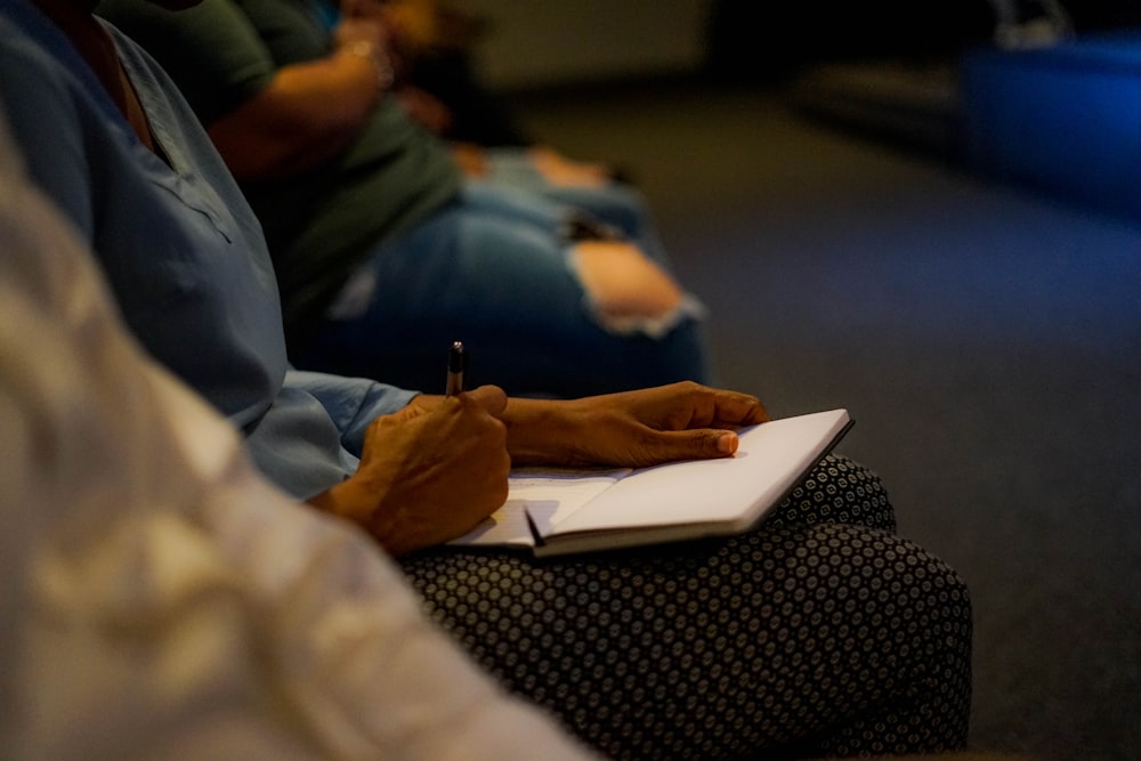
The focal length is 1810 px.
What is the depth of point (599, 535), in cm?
94.6
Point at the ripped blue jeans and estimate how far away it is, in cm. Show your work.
Pixel: (504, 301)
Opposite edges: (337, 305), (700, 305)
Size in the image = 700 - 337 = 363 px
Actual size ≈ 32.0 cm
Distance from the camera = focal length * actual size / size in the image = 1810 * 32.0 / 363 = 159.6 cm
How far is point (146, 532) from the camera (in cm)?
72.6
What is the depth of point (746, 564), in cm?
96.4
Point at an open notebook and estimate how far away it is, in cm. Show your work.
Pixel: (661, 495)
Opposite edges: (452, 543), (849, 427)
Size in the image = sqrt((849 - 452)^2 + (543 - 427)^2) = 414 px
Actual size ≈ 22.6 cm
Distance from the camera = focal length * actual size / size in the image = 1810 * 22.6 / 414 = 98.8 cm
